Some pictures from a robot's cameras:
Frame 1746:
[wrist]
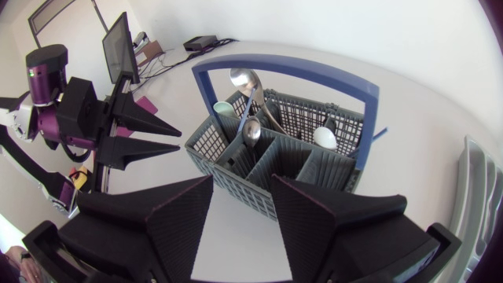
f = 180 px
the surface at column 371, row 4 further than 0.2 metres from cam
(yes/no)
Yes
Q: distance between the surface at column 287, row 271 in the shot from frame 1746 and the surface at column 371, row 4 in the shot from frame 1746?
0.678 metres
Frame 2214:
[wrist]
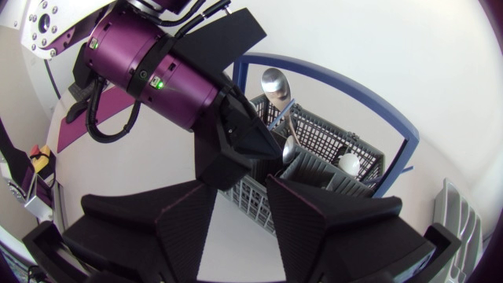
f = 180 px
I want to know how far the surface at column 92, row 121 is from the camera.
0.114 metres
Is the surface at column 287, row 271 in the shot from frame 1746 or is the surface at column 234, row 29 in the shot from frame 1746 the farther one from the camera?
The surface at column 234, row 29 in the shot from frame 1746
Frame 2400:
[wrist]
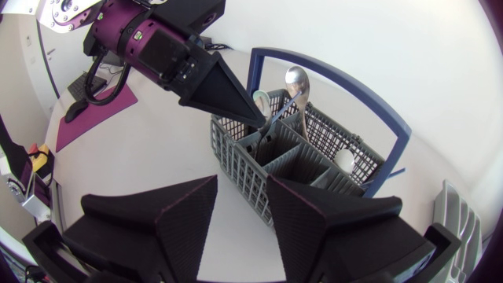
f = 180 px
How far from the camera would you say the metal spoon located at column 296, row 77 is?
0.266 metres
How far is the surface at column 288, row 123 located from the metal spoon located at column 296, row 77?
0.076 metres
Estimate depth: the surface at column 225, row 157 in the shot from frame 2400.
0.261 metres
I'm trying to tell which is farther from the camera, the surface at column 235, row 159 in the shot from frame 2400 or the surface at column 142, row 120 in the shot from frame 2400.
The surface at column 142, row 120 in the shot from frame 2400
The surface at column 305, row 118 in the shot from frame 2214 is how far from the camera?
0.275 metres
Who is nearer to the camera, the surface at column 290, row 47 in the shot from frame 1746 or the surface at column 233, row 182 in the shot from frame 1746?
The surface at column 233, row 182 in the shot from frame 1746
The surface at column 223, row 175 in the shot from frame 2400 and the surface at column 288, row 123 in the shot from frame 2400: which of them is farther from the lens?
The surface at column 223, row 175 in the shot from frame 2400
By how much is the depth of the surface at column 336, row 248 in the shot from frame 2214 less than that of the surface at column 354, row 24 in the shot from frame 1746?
0.379 metres
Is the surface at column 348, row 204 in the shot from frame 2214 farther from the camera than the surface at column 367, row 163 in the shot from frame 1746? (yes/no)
No
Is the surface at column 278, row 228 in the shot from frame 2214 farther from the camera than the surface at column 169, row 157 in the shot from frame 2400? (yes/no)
No
